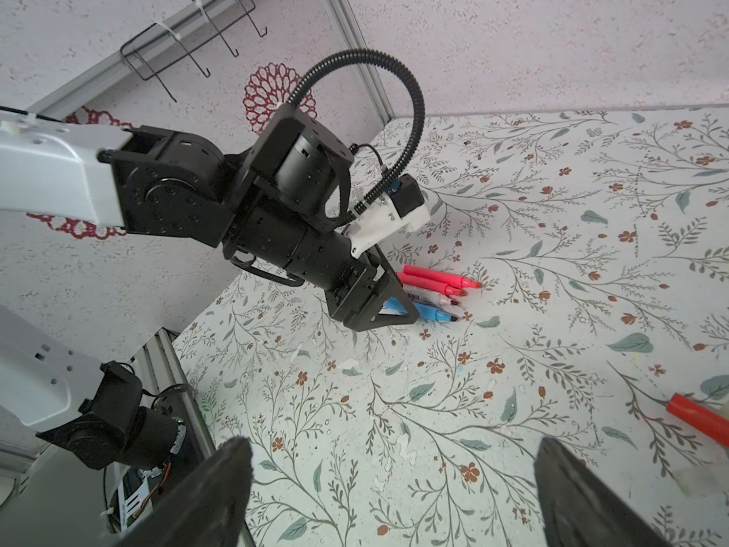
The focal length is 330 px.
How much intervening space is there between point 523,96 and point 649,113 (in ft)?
0.738

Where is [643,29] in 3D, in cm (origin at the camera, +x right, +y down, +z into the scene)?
(38.6, -31.6, 41.2)

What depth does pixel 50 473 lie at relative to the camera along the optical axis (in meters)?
0.604

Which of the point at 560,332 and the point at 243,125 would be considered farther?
the point at 243,125

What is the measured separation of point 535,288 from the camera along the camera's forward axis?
0.356 m

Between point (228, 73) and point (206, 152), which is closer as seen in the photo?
point (206, 152)

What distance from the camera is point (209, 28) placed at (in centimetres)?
62.2

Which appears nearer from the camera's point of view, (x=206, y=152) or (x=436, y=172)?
(x=206, y=152)

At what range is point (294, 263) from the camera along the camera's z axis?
0.308 metres

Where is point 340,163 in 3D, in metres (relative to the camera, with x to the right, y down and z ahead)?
(-0.018, -0.083, 0.265)

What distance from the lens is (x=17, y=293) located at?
59.9 centimetres

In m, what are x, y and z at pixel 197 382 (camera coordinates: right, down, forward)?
(-0.267, 0.165, 0.560)

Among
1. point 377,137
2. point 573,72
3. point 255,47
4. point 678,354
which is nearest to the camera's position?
point 678,354

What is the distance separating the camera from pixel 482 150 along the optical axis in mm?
568

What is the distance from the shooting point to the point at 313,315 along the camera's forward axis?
51.8 centimetres

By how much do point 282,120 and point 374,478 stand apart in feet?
1.023

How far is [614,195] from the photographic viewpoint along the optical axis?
374 mm

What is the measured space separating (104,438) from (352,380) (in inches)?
10.71

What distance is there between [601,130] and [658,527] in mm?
461

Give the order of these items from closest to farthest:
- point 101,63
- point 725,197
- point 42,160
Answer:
point 42,160
point 725,197
point 101,63

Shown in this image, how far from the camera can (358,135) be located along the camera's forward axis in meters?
0.890

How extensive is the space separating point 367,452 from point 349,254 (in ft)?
0.632

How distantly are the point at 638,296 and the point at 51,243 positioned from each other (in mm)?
855
